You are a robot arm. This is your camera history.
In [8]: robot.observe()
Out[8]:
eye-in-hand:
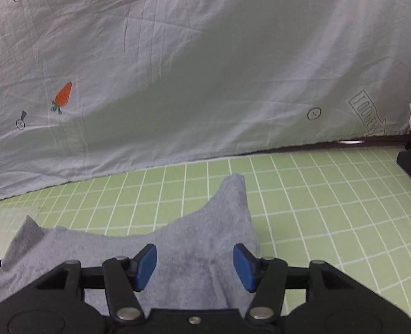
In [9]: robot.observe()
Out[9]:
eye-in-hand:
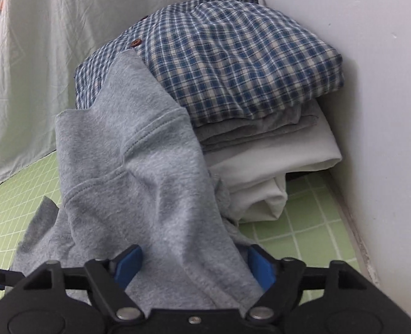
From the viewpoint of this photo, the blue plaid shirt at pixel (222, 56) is 180 millimetres away.
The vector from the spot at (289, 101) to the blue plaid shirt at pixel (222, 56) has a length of 68 millimetres.
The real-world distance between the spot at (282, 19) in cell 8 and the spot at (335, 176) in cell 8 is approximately 264 millimetres.
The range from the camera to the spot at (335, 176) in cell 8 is 339 millimetres.
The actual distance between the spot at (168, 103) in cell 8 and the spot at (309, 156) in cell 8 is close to 267 millimetres.
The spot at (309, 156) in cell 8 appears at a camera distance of 390 millimetres.
